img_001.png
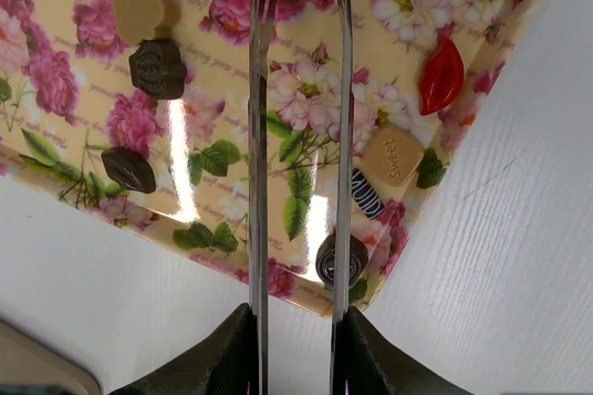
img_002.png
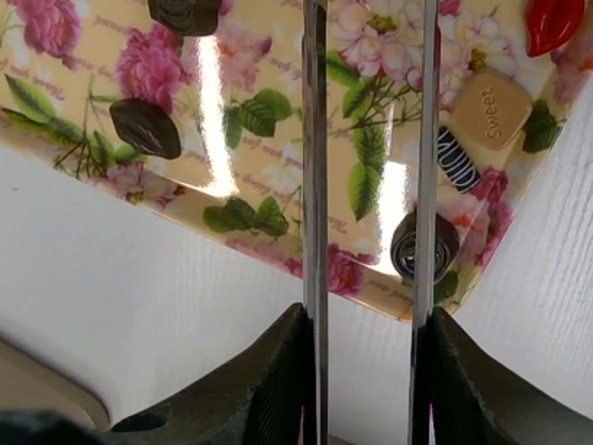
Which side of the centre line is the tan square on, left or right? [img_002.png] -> right
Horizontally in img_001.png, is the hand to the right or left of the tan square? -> left
